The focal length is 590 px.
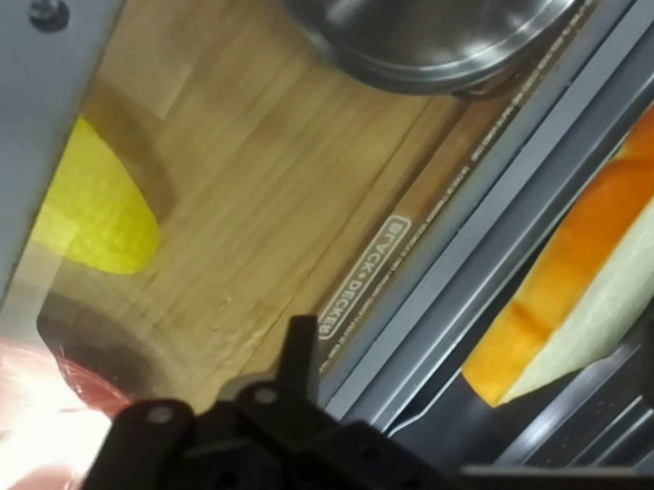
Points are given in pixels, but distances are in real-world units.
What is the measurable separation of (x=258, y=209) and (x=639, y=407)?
29.6 cm

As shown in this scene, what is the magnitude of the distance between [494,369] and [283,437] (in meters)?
0.143

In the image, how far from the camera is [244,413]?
11.1 cm

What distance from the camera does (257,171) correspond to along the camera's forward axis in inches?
10.19

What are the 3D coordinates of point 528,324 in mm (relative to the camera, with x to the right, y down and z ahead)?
(75, 30, 216)

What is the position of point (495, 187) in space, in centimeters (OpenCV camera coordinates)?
(6.3, -2.1, 21.7)

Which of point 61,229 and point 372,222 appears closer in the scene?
point 61,229

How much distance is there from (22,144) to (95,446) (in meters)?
0.232

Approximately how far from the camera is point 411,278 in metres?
0.238

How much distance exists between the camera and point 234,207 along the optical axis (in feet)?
0.875

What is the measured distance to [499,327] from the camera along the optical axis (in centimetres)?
22.5

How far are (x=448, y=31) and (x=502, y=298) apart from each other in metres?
0.107

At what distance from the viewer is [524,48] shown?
200mm

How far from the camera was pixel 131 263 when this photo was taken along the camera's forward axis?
0.230m

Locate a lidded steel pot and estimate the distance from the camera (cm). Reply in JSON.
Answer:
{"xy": [439, 22], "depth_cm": 18.7}

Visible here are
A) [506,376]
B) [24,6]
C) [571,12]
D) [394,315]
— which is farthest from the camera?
[394,315]

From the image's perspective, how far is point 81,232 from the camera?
20.9cm

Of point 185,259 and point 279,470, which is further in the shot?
point 185,259
